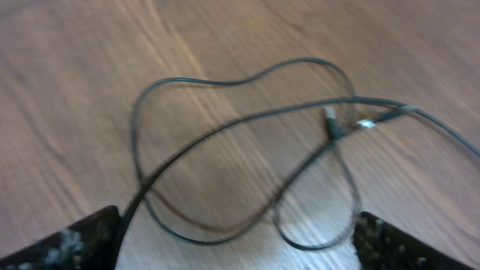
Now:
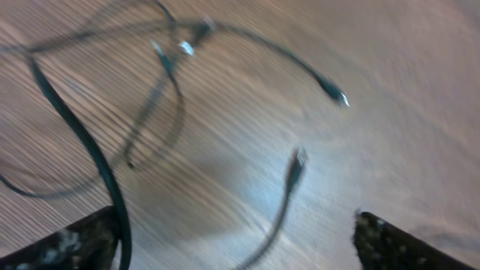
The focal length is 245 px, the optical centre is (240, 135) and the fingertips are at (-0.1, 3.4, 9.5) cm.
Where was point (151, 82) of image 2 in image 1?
[311, 146]
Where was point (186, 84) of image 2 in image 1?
[347, 159]
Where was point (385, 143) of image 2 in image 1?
out of view
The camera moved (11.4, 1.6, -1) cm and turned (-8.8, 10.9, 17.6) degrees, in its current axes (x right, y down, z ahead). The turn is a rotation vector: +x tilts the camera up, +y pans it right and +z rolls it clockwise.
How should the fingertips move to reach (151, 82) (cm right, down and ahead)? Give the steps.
In image 1: (311, 146)
Lens distortion: small
Corrected for the turn = (311, 146) rotated by (8.8, -10.9, -17.6) degrees = (258, 95)
Disparity in x = 258 - 151 = 107 px
Pixels from centre = 258 - 240 = 18 px
Depth = (focal length * move right - pixels from centre * move ahead) / disparity = (245 * 11.4 - 18 * (-1)) / 107 = (2793 - (-18)) / 107 = 2811 / 107 = 26.3 cm
Right of the camera = (x - centre x) * depth / focal length = (151 - 240) * 26.3 / 245 = -9.6 cm
Down from the camera = (y - centre y) * depth / focal length = (82 - 135) * 26.3 / 245 = -5.7 cm
Offset = (right, down, depth) - fingertips = (-9.6, -5.7, 26.3) - (-0.1, 3.4, 9.5) = (-9.5, -9.1, 16.8) cm
Would closing now pinch that exact spot? no
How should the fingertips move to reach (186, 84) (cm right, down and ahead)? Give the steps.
In image 1: (347, 159)
Lens distortion: small
Corrected for the turn = (347, 159) rotated by (8.8, -10.9, -17.6) degrees = (293, 97)
Disparity in x = 293 - 186 = 107 px
Pixels from centre = 293 - 240 = 53 px
Depth = (focal length * move right - pixels from centre * move ahead) / disparity = (245 * 11.4 - 53 * (-1)) / 107 = (2793 - (-53)) / 107 = 2846 / 107 = 26.6 cm
Right of the camera = (x - centre x) * depth / focal length = (186 - 240) * 26.6 / 245 = -5.9 cm
Down from the camera = (y - centre y) * depth / focal length = (84 - 135) * 26.6 / 245 = -5.5 cm
Offset = (right, down, depth) - fingertips = (-5.9, -5.5, 26.6) - (-0.1, 3.4, 9.5) = (-5.8, -8.9, 17.1) cm
Would closing now pinch that exact spot? no
